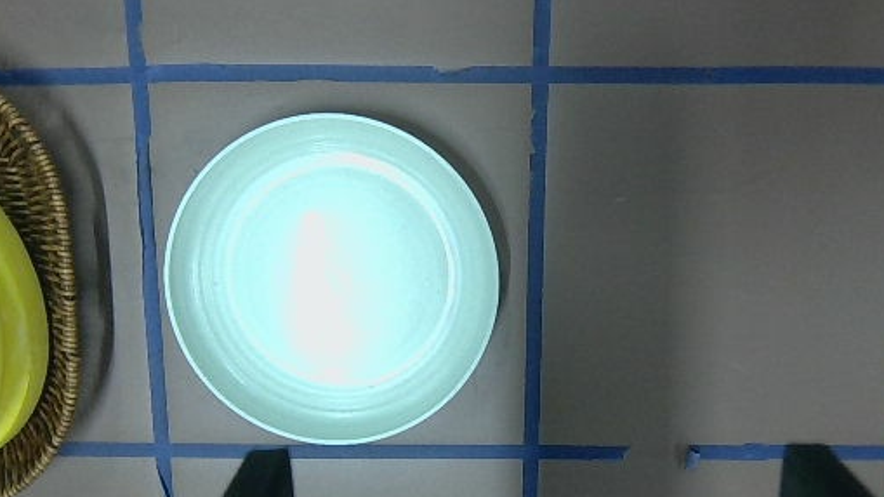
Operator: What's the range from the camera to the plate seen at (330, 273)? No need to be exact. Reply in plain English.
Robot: About 49 cm from the camera.
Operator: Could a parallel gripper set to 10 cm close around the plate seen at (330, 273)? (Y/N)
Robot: N
